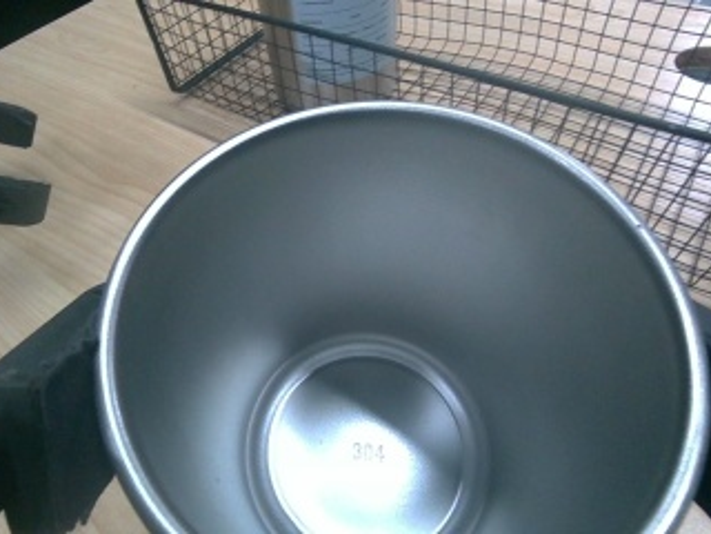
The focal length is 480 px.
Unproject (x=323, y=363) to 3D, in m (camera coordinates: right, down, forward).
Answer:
(-0.008, 0.023, 0.115)

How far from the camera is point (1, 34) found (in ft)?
2.803

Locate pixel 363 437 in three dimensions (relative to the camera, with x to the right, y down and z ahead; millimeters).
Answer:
(2, 37, 105)

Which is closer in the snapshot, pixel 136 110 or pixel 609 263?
pixel 609 263

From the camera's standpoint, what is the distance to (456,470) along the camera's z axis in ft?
0.333

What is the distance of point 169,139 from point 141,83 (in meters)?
0.088

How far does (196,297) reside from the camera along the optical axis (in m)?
0.085

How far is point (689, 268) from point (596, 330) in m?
0.197

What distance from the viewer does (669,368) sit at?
69 millimetres

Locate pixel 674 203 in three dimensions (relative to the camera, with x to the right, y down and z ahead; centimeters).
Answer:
(16.8, -3.3, 26.1)

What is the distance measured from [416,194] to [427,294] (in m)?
0.022

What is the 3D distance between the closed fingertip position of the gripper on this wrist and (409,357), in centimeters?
1.7

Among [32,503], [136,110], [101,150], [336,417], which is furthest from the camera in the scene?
[136,110]

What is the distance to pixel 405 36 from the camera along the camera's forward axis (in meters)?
0.394

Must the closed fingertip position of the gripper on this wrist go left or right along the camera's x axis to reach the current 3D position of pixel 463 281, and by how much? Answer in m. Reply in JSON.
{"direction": "right", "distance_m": 0.018}

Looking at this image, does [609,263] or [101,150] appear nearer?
[609,263]

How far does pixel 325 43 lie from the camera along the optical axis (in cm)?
28.1

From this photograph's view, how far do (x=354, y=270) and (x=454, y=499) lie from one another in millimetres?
51

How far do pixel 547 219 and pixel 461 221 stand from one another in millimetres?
16

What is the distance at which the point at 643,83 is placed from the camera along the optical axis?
33.2 centimetres

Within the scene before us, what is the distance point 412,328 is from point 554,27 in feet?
1.216

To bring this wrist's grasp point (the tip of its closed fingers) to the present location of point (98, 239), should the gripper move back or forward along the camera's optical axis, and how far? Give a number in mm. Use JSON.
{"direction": "forward", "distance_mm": 165}

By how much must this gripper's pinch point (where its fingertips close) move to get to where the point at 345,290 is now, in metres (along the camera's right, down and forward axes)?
(-0.006, -0.001, -0.008)

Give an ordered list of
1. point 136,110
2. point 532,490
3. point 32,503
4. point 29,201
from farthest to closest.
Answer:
point 136,110, point 29,201, point 532,490, point 32,503

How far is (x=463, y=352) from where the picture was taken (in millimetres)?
104

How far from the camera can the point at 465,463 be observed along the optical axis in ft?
0.334

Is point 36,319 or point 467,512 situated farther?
point 36,319
